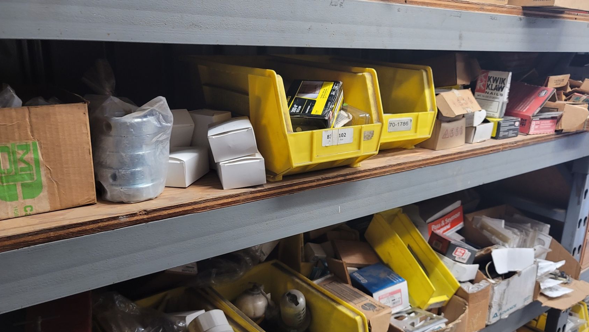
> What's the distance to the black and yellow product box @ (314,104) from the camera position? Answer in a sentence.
The estimated depth of the black and yellow product box @ (314,104) from the camera is 947 mm.
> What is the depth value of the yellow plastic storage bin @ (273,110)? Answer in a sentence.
From where the picture was taken, the yellow plastic storage bin @ (273,110) is about 905 mm away.
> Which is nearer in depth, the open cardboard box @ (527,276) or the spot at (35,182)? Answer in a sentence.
Comparing the open cardboard box @ (527,276) and the spot at (35,182), the smaller distance from the camera belongs to the spot at (35,182).
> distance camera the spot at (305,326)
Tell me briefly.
The spot at (305,326) is at a depth of 1186 mm.
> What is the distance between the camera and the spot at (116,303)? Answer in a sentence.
Along the camera's viewing axis, the spot at (116,303) is 1077 mm out.
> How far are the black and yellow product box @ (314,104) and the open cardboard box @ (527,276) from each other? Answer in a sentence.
The black and yellow product box @ (314,104) and the open cardboard box @ (527,276) are 778 mm apart.
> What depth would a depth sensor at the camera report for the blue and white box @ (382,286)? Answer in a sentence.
The distance from the camera to the blue and white box @ (382,286) is 1291 mm.
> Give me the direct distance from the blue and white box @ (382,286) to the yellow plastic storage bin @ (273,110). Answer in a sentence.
Measured point to point, the blue and white box @ (382,286) and the yellow plastic storage bin @ (273,110) are 539 mm apart.
